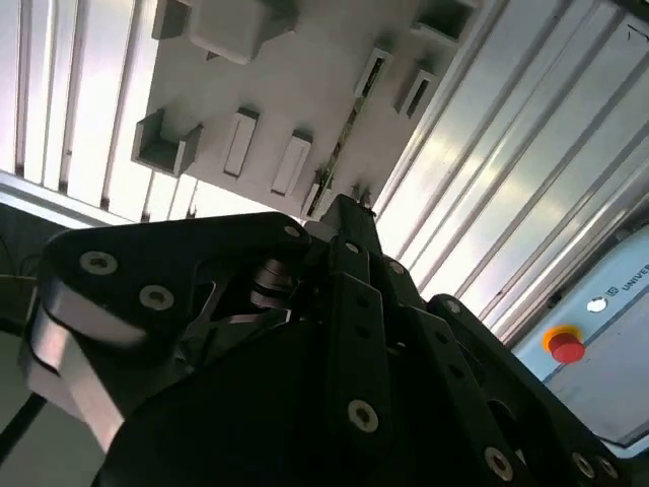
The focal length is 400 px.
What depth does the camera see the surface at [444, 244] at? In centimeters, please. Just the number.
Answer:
38.5
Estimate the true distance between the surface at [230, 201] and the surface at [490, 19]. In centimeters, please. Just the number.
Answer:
25.5
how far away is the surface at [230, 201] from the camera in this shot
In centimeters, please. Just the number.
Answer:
37.3
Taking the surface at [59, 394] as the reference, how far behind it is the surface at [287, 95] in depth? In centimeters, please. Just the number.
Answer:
23.0
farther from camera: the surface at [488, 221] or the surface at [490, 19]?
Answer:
surface at [488, 221]
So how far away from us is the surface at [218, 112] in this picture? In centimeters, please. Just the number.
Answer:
32.2
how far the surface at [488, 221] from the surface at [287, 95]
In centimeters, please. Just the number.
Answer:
21.1
